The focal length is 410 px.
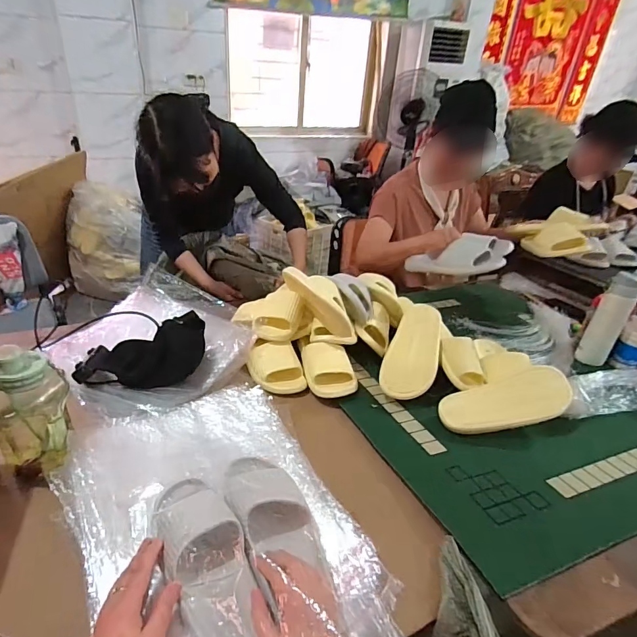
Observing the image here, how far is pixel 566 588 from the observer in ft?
1.811

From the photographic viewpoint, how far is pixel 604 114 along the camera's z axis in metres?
1.739

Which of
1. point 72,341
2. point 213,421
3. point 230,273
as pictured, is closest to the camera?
point 213,421

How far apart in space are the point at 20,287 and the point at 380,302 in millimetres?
1390

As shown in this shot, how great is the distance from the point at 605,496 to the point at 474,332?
58.9cm

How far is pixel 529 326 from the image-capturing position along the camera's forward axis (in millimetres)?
1301

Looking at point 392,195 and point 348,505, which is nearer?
point 348,505

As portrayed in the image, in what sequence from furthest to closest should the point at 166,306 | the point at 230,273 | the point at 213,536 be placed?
1. the point at 230,273
2. the point at 166,306
3. the point at 213,536

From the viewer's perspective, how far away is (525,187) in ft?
7.189

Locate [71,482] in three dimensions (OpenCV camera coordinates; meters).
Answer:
(-0.358, 0.237, 0.548)

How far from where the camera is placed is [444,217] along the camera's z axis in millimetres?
1517

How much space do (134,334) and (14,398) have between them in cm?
42.2

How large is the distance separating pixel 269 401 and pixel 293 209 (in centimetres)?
81.0

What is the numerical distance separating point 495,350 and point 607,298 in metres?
0.264

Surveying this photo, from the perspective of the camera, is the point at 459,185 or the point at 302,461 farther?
the point at 459,185

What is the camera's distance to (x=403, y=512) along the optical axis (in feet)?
2.087

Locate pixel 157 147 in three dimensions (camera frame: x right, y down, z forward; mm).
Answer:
(-365, -380, 935)

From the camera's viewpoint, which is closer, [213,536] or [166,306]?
[213,536]

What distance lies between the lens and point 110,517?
1.721 ft

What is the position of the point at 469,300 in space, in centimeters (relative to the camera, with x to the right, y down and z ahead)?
(49.1, -5.2, 144.4)

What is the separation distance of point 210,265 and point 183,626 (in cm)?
110.1

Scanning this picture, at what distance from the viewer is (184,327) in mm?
819

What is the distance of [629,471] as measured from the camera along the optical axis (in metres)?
0.766
